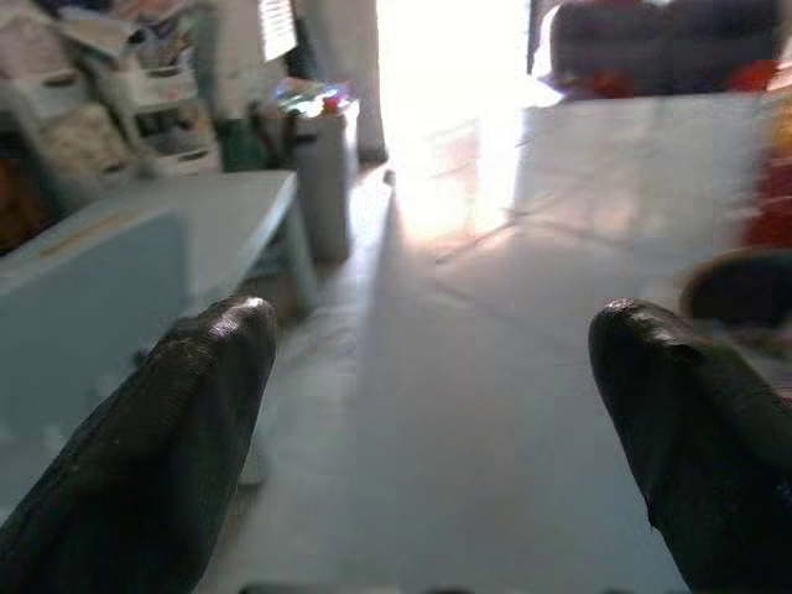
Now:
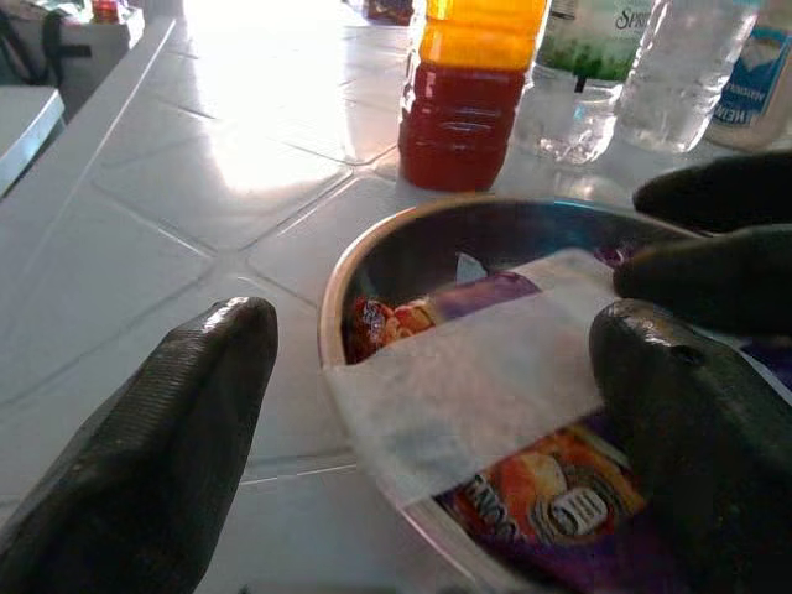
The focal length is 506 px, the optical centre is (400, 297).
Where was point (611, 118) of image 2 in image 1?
out of view
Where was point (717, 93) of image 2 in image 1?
out of view
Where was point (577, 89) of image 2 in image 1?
out of view
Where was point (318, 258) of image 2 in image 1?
hidden
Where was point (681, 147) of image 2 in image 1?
out of view
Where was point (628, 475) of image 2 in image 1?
out of view
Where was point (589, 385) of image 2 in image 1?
out of view
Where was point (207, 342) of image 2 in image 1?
on the gripper
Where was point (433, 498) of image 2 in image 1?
out of view
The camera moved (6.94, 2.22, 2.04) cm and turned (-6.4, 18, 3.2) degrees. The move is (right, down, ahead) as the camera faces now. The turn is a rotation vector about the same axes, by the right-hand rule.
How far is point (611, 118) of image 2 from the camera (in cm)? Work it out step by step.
Match in image 1: out of view, so can't triangulate
Depth ≈ 31.6 cm
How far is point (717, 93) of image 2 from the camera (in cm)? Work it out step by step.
Match in image 1: out of view, so can't triangulate
Depth ≈ 34.9 cm
